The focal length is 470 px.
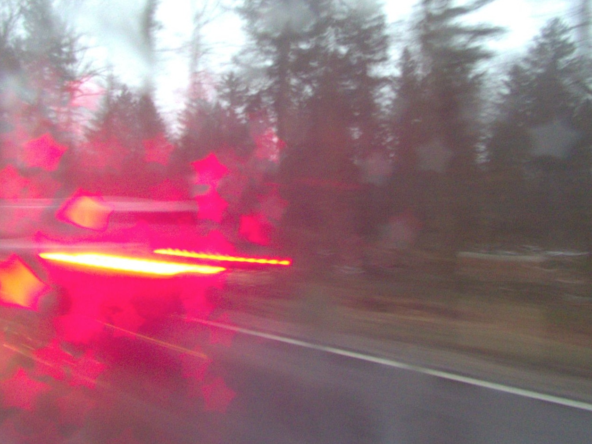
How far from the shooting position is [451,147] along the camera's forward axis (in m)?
13.0

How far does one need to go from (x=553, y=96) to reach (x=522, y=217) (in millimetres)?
3983

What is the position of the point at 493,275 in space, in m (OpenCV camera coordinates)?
(1.99, 0.52, 5.14)

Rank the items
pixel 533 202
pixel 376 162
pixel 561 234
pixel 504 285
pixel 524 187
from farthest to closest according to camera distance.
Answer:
pixel 376 162, pixel 533 202, pixel 524 187, pixel 561 234, pixel 504 285

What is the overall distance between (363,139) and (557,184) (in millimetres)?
6121

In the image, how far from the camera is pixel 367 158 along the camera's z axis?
1650cm

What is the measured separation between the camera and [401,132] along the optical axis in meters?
16.0

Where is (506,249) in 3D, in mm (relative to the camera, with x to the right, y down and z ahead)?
(2146, 264, 5195)

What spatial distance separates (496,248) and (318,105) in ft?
50.9

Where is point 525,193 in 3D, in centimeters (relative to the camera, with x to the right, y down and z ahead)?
(595, -76, 1322)

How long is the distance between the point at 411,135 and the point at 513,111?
3.84m

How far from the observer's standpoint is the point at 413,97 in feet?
54.7

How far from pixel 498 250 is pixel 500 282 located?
0.33m

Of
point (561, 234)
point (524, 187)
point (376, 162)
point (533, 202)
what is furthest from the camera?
point (376, 162)

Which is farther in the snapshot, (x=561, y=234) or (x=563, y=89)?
(x=563, y=89)

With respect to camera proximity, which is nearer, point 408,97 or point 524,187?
point 524,187

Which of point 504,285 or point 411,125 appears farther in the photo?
point 411,125

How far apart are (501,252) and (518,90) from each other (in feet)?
32.1

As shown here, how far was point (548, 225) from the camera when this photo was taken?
1131cm

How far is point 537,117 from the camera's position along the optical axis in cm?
1305

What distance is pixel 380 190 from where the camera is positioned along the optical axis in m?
16.5

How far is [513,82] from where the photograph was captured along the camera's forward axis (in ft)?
44.1

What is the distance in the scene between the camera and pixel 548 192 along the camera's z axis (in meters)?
11.7
